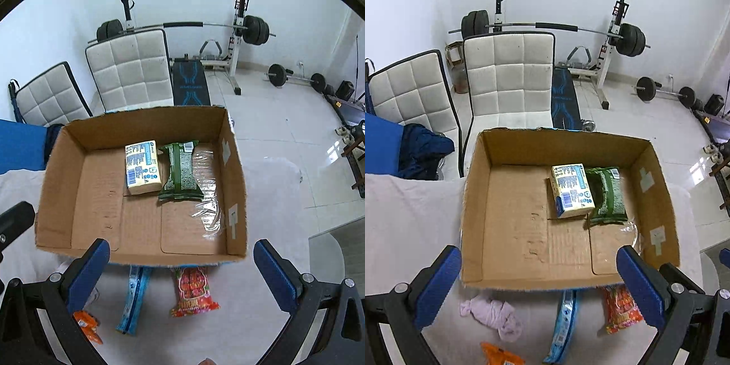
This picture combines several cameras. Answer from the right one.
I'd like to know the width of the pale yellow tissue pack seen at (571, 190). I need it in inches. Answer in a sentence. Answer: The true width of the pale yellow tissue pack seen at (571, 190) is 2.7 inches.
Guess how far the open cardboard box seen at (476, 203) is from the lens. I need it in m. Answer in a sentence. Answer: Relative to the camera, the open cardboard box seen at (476, 203) sits at a depth of 0.303 metres.
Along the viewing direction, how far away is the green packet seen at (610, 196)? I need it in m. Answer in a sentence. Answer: From the viewpoint of this photo, the green packet seen at (610, 196) is 0.343 metres away.
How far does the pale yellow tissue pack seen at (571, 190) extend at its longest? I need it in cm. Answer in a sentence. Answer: The estimated length of the pale yellow tissue pack seen at (571, 190) is 9.8 centimetres.
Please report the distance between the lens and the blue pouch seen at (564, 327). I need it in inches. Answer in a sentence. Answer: Measured from the camera, the blue pouch seen at (564, 327) is 10.5 inches away.
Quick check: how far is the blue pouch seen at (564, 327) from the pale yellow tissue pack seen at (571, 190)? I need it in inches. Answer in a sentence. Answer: A straight line from the blue pouch seen at (564, 327) to the pale yellow tissue pack seen at (571, 190) would be 9.6 inches long.
